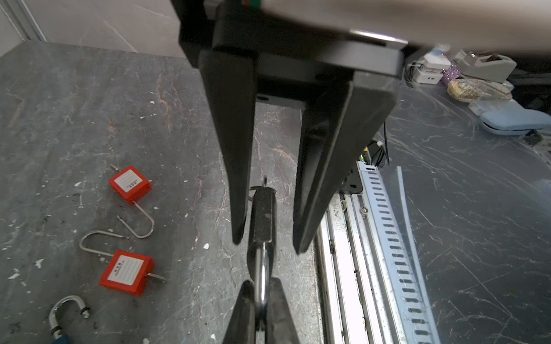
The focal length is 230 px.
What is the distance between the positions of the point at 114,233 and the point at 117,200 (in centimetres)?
5.1

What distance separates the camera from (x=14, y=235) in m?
0.275

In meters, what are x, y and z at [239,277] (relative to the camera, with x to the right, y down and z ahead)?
(-0.048, 0.127, 0.291)

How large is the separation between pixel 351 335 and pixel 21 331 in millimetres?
363

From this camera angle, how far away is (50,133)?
1.238 ft

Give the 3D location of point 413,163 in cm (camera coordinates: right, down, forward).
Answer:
(26.6, -1.6, 45.7)

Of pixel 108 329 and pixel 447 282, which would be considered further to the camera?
pixel 447 282

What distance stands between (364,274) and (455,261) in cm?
14.3

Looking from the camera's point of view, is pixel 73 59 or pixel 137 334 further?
pixel 73 59

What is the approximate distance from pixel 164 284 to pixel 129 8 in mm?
642

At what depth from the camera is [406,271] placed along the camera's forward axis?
329 mm

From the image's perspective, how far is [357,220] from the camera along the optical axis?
364 millimetres

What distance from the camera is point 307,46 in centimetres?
7.9

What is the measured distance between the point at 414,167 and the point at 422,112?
18.7cm

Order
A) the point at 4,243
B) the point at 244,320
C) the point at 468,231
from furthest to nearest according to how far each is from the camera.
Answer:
the point at 468,231 → the point at 4,243 → the point at 244,320

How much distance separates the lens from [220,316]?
0.263m

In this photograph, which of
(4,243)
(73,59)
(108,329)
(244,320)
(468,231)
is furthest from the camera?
(73,59)

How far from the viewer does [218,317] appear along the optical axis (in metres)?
0.262

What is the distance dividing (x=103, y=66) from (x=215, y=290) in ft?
1.822

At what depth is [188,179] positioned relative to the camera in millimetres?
365

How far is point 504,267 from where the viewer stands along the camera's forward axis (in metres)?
0.355

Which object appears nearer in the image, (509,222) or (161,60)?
(509,222)

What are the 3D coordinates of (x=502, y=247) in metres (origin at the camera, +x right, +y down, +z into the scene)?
(0.347, 0.109, 0.374)
